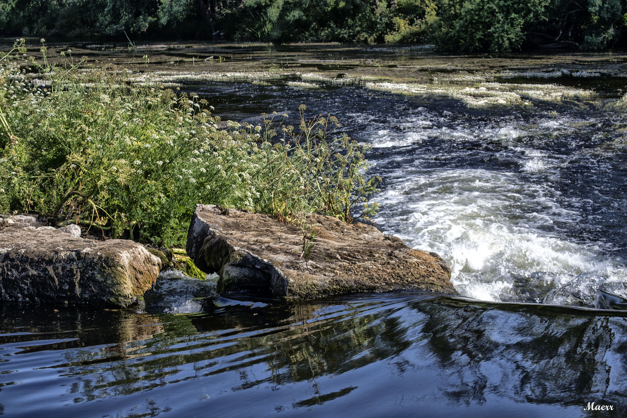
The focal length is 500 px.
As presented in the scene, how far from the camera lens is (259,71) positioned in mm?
18000

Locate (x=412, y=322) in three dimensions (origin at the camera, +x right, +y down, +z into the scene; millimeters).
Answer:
(594, 685, 2998)

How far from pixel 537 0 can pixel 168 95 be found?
66.0 ft

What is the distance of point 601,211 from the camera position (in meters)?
6.33

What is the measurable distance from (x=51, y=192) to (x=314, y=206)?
8.89 ft

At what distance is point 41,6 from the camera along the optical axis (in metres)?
47.4

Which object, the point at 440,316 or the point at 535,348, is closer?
the point at 535,348

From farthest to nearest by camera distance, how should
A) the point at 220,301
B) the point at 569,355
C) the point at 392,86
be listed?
the point at 392,86 > the point at 220,301 > the point at 569,355

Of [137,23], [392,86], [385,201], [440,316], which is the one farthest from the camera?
[137,23]

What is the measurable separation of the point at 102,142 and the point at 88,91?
2058 mm

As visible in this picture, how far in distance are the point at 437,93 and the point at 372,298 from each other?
10960 millimetres

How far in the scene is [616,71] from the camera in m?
16.0

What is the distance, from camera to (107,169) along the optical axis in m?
4.49

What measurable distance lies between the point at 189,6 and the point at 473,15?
85.1 ft

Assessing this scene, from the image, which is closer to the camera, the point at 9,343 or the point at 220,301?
the point at 9,343

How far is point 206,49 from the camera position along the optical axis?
27703mm

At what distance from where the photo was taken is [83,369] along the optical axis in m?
2.45

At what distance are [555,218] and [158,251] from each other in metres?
4.75

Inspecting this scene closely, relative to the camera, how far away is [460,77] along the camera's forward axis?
15844 mm

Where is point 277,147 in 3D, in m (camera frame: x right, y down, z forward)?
(-0.41, -0.69, 5.60)

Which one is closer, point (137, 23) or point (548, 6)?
point (548, 6)

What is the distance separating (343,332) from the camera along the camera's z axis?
9.56 ft

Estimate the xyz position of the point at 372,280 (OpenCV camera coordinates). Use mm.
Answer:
(449, 543, 3762)
